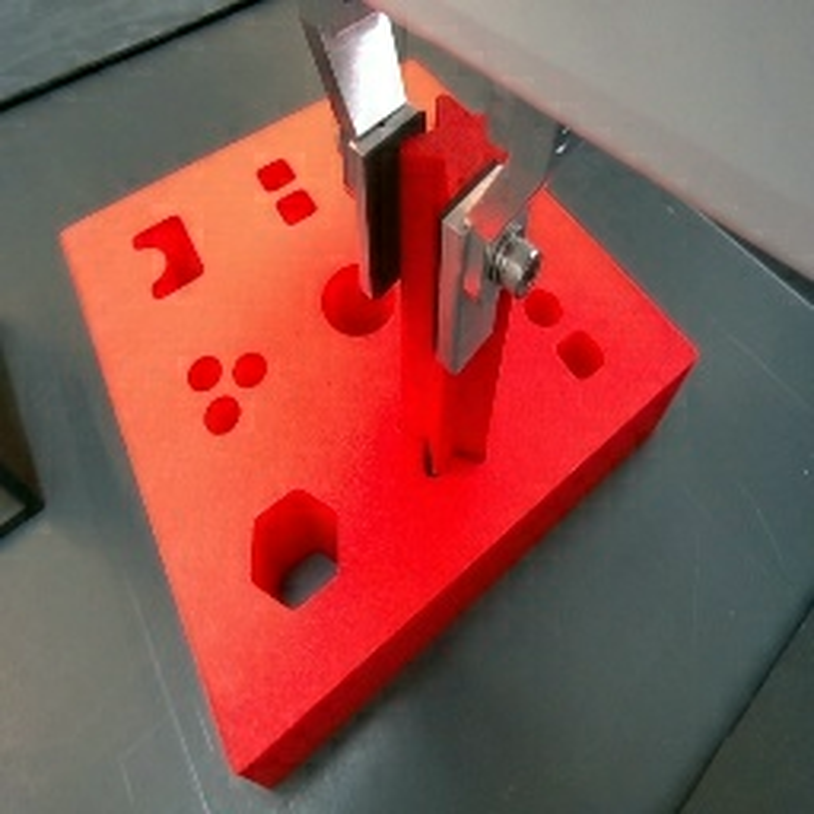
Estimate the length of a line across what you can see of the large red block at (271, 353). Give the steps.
True size ≈ 23.9 cm
Edge pixels: (124, 198), (489, 584)
Size in the image = √((489 − 124)² + (584 − 198)²) = 531 px
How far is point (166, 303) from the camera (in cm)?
23.3
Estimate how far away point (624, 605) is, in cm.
22.1
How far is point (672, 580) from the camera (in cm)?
22.6
